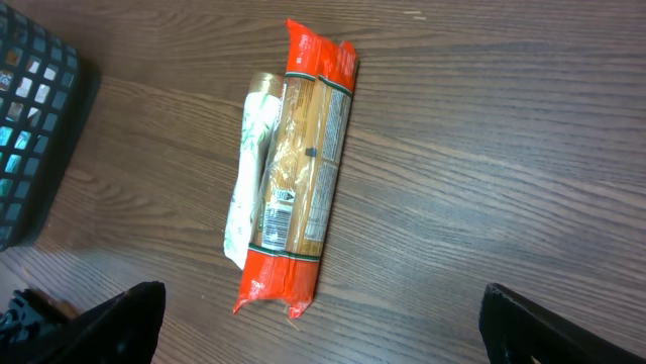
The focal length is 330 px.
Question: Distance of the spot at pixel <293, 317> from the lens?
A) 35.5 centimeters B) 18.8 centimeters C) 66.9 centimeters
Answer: A) 35.5 centimeters

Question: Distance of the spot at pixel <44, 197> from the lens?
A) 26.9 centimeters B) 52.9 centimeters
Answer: B) 52.9 centimeters

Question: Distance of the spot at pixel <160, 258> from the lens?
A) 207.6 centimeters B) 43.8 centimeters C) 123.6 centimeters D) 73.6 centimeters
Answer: B) 43.8 centimeters

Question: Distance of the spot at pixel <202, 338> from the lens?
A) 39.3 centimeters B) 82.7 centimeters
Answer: A) 39.3 centimeters

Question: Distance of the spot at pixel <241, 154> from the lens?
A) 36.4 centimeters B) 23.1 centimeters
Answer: A) 36.4 centimeters

